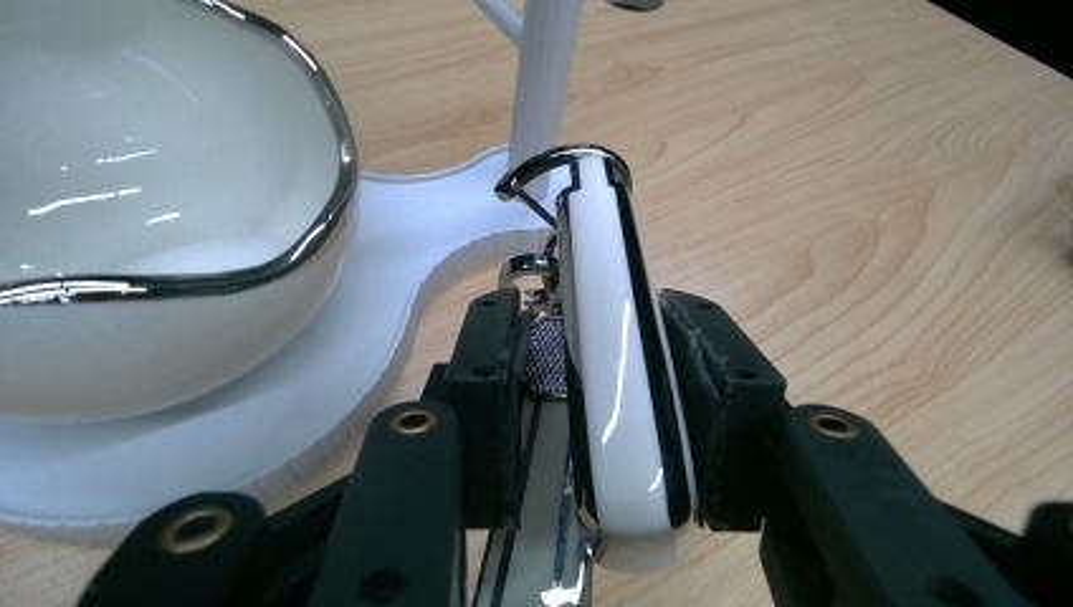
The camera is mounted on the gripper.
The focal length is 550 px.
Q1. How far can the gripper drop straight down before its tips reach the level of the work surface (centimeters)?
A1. approx. 9.1 cm

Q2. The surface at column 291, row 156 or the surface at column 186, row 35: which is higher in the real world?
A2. the surface at column 186, row 35

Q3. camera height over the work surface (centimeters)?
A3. approx. 18.5 cm

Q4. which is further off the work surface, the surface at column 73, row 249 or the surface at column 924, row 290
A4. the surface at column 73, row 249

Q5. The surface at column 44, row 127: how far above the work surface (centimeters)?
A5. approx. 6.4 cm

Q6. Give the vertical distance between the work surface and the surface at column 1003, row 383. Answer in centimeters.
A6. approx. 0.0 cm

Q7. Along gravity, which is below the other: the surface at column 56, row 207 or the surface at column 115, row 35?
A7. the surface at column 56, row 207

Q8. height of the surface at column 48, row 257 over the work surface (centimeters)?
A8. approx. 3.4 cm

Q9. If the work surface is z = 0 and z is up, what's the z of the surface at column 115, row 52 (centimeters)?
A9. approx. 7.9 cm

